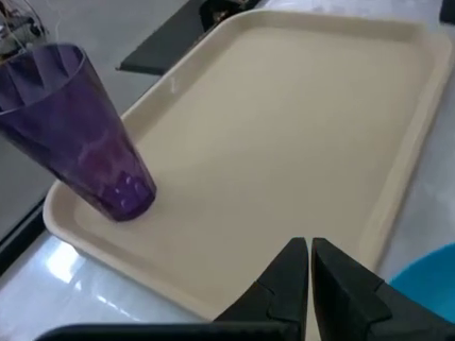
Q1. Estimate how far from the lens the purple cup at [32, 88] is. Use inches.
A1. approximately 11.8in

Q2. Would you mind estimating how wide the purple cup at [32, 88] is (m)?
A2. approximately 0.082m

